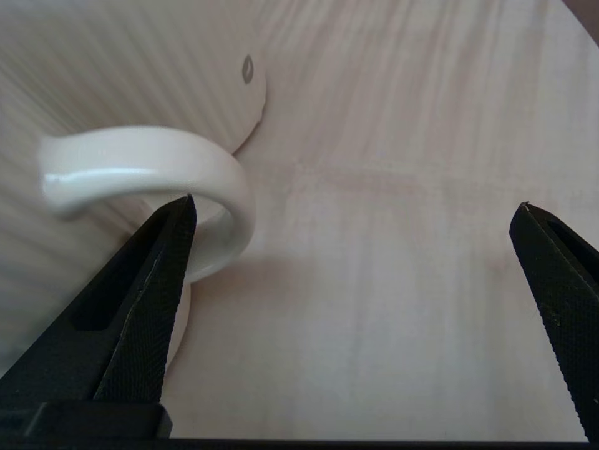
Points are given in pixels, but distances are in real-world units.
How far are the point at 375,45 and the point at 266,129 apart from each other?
68mm

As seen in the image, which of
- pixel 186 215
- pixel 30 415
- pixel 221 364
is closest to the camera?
pixel 30 415

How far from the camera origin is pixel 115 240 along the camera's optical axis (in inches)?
3.87

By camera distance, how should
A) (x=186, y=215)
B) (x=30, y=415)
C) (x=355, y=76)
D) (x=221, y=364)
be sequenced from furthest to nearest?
(x=355, y=76), (x=221, y=364), (x=186, y=215), (x=30, y=415)

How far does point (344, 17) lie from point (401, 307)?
0.151 meters

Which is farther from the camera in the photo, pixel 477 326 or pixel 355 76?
pixel 355 76

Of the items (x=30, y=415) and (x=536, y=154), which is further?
(x=536, y=154)

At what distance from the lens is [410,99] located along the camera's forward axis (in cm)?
17.4

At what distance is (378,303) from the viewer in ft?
0.458

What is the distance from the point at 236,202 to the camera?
0.333ft

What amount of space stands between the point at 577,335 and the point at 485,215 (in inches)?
2.74

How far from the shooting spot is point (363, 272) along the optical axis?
5.71 inches

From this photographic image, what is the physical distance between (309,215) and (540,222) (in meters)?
0.083

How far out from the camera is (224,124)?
16.4 centimetres

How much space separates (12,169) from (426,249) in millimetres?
120

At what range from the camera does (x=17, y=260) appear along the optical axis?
3.10 inches

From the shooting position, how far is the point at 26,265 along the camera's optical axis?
0.265ft

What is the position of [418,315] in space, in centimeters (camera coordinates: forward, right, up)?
(13.5, 4.1, -3.1)

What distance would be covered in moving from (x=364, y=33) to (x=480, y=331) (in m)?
0.149

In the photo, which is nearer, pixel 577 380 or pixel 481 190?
pixel 577 380

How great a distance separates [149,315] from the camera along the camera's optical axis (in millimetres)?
84

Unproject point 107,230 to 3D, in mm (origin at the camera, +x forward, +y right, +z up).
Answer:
(96, -44, -1)

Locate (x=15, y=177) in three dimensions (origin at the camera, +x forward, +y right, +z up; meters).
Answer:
(0.078, -0.052, 0.009)
